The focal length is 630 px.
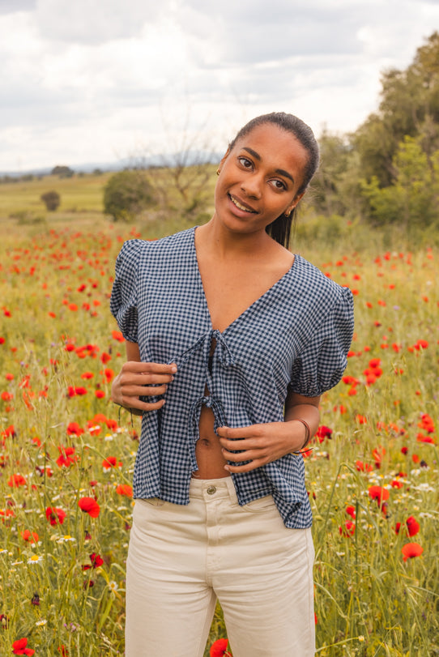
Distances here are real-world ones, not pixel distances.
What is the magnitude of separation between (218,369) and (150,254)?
1.19 ft

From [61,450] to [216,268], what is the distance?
3.41 feet

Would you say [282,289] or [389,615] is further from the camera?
[389,615]

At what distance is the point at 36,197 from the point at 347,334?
50.9 m

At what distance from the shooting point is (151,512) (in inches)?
58.9

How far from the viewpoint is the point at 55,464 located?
233cm

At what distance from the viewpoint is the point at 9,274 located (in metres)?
8.52

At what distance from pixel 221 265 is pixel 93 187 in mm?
56000

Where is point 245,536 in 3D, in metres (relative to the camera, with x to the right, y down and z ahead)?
(0.06, 0.48, 1.44)

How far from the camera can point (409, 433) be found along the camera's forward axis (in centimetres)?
360

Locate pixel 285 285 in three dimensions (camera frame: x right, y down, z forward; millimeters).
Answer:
(160, -104, 1521)

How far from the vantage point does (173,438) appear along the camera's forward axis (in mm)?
1488

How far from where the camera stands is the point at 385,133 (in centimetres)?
1612

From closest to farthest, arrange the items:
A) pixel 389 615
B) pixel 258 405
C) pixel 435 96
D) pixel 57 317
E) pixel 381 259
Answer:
pixel 258 405 → pixel 389 615 → pixel 57 317 → pixel 381 259 → pixel 435 96

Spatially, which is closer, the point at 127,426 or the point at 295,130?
the point at 295,130

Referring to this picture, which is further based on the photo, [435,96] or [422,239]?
[435,96]

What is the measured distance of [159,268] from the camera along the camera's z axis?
158 cm

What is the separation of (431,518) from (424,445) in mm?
1077

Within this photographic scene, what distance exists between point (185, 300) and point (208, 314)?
7 cm

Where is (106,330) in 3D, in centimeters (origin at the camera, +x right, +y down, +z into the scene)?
(-103, 1, 570)

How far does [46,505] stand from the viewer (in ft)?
8.19

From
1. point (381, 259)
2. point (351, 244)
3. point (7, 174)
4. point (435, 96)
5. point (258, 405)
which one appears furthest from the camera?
point (7, 174)

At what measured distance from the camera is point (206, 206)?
17.2 metres
